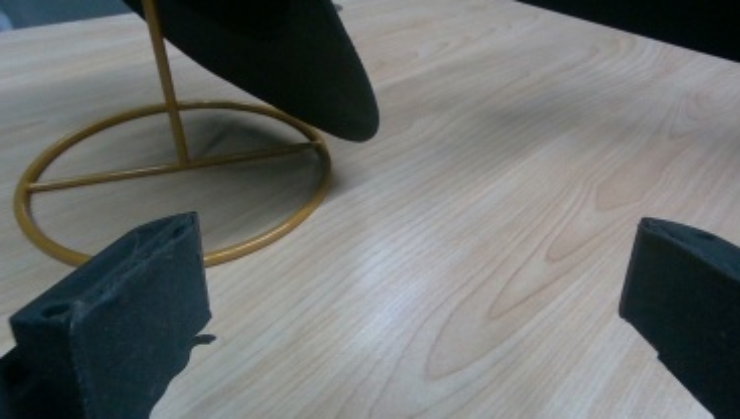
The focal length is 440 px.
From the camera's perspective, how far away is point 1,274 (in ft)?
0.592

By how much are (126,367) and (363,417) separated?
0.312 ft

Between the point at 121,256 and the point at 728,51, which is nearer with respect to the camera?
the point at 121,256

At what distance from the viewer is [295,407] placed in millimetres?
143

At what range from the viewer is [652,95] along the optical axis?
1.222 ft

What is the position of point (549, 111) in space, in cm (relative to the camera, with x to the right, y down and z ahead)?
(13.7, -7.5, 33.4)

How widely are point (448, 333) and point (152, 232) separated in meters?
0.121

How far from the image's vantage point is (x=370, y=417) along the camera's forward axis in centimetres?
14.2

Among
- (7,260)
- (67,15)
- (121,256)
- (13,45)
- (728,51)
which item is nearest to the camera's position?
(121,256)

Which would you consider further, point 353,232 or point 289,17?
point 353,232

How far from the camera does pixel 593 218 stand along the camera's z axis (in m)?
0.232

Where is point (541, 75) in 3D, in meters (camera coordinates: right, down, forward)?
(0.154, -0.120, 0.392)

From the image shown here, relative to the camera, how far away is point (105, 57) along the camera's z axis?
0.367 m

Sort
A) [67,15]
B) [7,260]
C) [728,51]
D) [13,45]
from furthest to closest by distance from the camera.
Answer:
1. [67,15]
2. [728,51]
3. [13,45]
4. [7,260]

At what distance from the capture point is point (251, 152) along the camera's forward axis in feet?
0.847

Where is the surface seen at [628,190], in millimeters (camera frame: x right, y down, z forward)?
(152, -11, 256)

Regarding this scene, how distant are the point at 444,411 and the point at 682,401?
8.6 cm

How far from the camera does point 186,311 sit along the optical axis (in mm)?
83

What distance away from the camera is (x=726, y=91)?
39.2 cm

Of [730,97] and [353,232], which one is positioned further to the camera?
[730,97]

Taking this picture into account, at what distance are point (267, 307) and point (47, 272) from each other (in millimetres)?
96

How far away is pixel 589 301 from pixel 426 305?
7.2cm

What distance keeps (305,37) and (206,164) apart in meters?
0.111
